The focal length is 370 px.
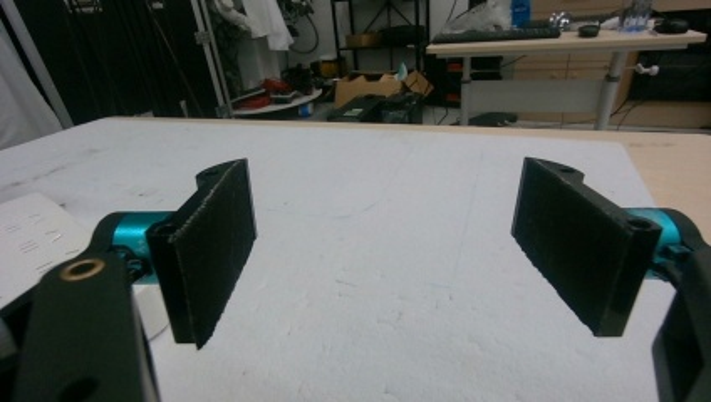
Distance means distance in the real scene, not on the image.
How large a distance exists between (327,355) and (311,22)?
11.796 feet

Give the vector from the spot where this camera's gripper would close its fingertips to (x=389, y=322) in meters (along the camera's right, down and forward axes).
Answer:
(0.009, 0.056, 0.075)

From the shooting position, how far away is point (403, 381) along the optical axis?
158mm

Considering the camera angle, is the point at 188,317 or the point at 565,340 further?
the point at 565,340

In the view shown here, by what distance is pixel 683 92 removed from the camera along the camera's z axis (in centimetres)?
203.2

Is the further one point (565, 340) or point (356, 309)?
point (356, 309)

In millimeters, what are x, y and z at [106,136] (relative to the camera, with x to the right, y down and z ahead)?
(-379, -97, 551)

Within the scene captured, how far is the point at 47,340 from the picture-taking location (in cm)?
5.0

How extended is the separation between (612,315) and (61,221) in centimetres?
31.5

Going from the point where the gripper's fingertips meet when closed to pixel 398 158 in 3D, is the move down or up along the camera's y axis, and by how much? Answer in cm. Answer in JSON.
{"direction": "up", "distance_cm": 4.9}

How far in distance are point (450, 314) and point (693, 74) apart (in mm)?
2643

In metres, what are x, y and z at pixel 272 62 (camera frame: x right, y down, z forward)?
(-0.693, -1.154, 3.050)

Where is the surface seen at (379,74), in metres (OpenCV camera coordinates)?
(0.194, -0.991, 2.868)

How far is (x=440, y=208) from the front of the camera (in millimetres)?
279

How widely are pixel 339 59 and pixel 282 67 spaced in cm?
53.4

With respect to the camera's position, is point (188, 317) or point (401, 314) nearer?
point (188, 317)

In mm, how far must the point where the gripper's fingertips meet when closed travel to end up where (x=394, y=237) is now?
143

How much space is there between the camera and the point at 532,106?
68.27 inches

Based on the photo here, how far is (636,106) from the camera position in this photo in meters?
2.152

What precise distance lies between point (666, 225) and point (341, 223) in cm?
21.1

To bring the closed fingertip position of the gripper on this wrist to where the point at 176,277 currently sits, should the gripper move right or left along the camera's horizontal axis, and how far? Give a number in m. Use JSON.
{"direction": "left", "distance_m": 0.044}

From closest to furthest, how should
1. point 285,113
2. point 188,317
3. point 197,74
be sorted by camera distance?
point 188,317
point 197,74
point 285,113

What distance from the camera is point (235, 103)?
277.1cm

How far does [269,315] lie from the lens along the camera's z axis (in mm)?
199

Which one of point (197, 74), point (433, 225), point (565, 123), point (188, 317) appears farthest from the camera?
point (565, 123)

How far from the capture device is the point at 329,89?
10.747 feet

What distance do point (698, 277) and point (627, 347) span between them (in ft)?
0.419
